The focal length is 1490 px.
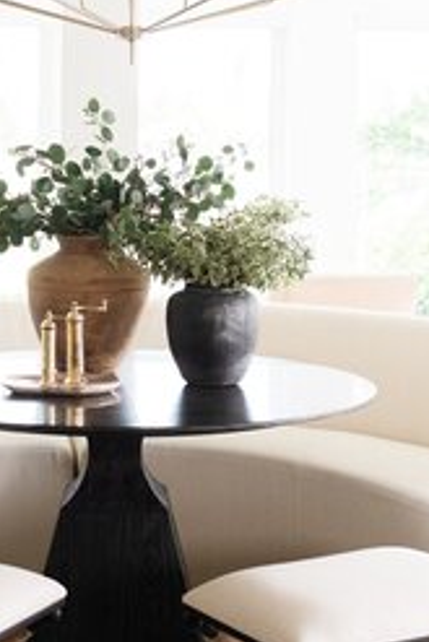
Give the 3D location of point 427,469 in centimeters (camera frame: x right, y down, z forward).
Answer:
(50, 34, 359)

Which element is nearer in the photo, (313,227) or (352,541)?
(352,541)

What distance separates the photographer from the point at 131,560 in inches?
125

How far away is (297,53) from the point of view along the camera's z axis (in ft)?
22.5

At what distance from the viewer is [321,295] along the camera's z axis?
512 centimetres

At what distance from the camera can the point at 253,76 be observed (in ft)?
22.5

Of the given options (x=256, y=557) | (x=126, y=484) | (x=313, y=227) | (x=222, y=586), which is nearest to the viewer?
(x=222, y=586)

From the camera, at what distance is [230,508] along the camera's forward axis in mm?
3808

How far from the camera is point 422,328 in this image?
4.01 m

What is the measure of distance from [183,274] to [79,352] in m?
0.28

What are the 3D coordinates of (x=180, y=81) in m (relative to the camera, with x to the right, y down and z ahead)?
(-0.15, -1.08, 6.65)

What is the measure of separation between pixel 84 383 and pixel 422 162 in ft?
13.6

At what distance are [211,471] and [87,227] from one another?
849mm

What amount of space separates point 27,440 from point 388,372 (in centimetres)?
97

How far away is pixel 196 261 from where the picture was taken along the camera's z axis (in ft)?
10.4

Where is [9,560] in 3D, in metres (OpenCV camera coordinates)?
(-0.53, 0.61, 3.86)

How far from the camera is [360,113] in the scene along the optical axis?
6958mm

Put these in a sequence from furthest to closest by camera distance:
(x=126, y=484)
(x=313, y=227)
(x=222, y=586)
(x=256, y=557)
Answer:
1. (x=313, y=227)
2. (x=256, y=557)
3. (x=126, y=484)
4. (x=222, y=586)

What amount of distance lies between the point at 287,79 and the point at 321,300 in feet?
6.55

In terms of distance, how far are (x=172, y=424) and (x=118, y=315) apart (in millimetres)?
563

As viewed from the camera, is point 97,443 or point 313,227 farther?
point 313,227

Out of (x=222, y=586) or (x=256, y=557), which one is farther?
(x=256, y=557)

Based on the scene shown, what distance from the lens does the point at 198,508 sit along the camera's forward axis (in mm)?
3840
